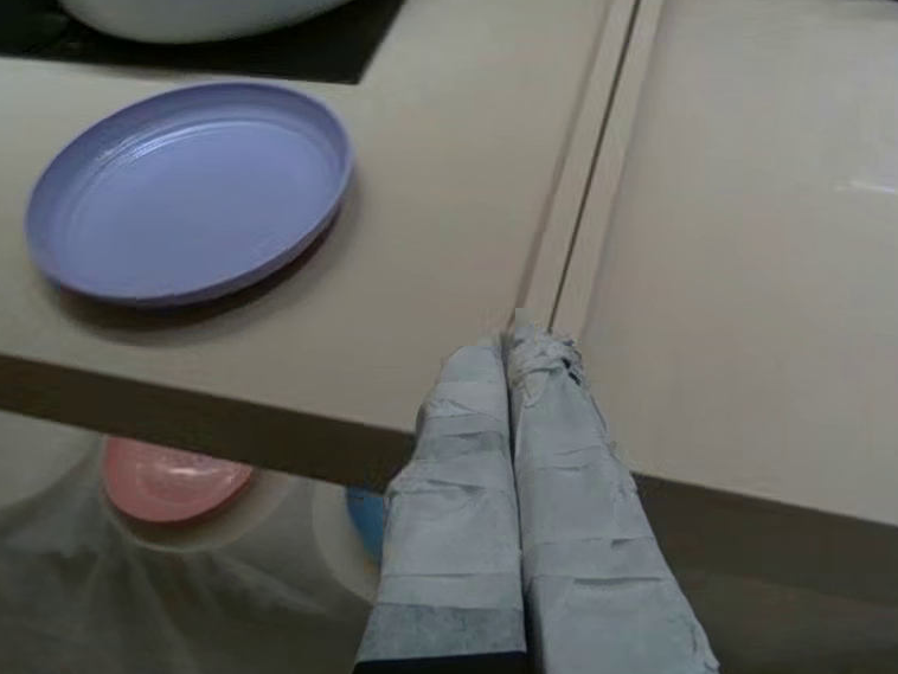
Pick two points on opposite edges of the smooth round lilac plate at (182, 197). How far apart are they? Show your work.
Physical span: about 19.3 cm
Endpoints: (27, 239), (350, 153)
Span in pixels = sqrt((350 - 27)^2 + (239 - 153)^2) = 334 px
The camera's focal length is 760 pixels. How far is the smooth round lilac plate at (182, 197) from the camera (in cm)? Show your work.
Distance from the camera = focal length * physical span / span in pixels = 760 * 19.3 / 334 = 43.9 cm
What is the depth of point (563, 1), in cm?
55.4
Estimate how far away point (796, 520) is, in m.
0.320
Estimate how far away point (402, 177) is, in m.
0.458
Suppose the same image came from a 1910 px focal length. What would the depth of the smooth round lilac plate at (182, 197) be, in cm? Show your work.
Distance from the camera = focal length * physical span / span in pixels = 1910 * 19.3 / 334 = 110.4 cm
